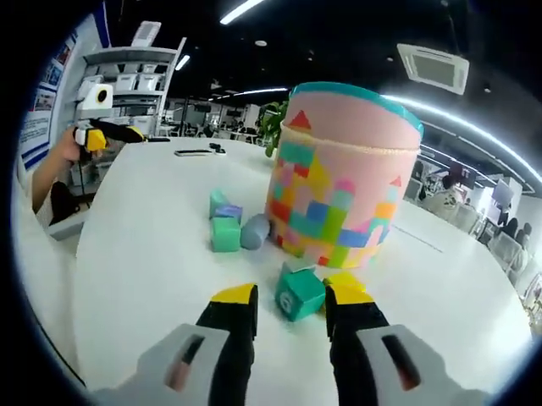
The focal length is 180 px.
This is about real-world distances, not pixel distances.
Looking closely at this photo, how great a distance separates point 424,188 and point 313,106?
107.84 inches

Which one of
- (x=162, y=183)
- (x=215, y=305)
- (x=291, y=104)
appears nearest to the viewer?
(x=215, y=305)

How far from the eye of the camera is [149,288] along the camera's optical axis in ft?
0.350

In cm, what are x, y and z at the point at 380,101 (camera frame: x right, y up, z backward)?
(9.0, 10.1, -13.0)

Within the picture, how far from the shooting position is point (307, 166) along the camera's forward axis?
6.98 inches

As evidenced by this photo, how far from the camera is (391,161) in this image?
0.151 m

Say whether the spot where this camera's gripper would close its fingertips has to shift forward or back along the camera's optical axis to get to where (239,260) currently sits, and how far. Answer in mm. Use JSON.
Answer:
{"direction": "forward", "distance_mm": 51}

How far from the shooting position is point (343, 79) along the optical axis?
294.6 centimetres

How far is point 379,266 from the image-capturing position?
8.71 inches

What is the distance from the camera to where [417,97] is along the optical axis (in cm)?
227.6

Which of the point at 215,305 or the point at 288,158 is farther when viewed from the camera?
the point at 288,158

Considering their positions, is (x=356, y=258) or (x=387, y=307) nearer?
(x=387, y=307)

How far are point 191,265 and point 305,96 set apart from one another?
213 mm

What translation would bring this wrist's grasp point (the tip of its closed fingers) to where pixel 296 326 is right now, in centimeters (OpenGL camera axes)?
(-0.3, -4.0, 0.8)

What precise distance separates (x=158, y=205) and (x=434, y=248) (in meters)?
0.591

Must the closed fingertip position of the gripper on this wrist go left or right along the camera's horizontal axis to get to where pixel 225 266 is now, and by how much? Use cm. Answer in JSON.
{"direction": "left", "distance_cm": 7.2}

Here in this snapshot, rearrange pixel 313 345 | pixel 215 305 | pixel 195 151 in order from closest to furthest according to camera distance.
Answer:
pixel 215 305
pixel 313 345
pixel 195 151

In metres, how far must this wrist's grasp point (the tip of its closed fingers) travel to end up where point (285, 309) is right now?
0.030

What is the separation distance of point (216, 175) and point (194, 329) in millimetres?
436

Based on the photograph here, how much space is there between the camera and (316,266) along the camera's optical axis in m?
0.202

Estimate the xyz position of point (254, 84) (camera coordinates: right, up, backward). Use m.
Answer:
(-0.930, 3.651, -4.310)

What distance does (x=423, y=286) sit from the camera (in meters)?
0.186

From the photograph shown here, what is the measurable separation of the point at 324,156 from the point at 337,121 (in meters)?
0.037

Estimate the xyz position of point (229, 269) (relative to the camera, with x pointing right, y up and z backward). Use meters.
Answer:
(-0.055, -0.062, -0.163)

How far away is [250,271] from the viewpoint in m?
0.169

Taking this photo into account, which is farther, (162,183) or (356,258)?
(162,183)

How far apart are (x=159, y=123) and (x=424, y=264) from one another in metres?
2.359
